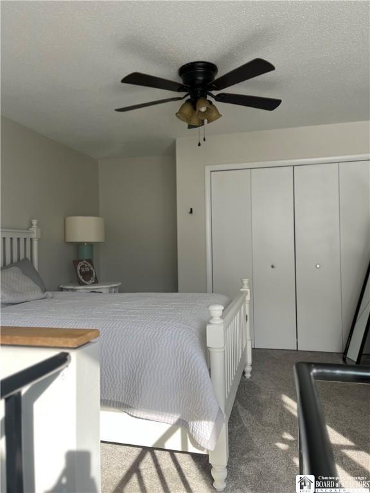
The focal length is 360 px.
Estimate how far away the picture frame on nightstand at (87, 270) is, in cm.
406.6
